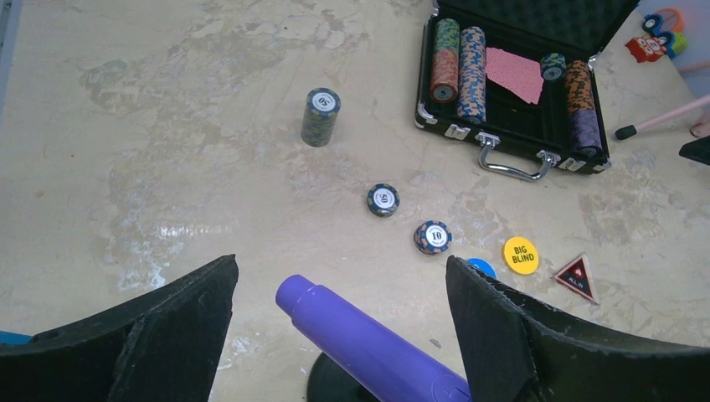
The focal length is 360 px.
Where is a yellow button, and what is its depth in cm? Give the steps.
Pixel: (518, 249)
Opposite edges: (506, 241), (535, 270)
Size in pixels = sqrt((535 - 506)^2 + (270 - 241)^2) = 41 px
Actual size: about 5.0 cm
Depth = focal length * actual size / size in pixels = 360 * 5.0 / 41 = 43.9 cm
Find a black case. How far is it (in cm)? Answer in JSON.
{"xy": [533, 28], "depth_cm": 58.7}
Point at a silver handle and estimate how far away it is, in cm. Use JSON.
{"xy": [489, 140], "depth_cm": 48.8}
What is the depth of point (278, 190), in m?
0.427
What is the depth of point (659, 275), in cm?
50.8
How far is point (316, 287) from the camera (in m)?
0.221
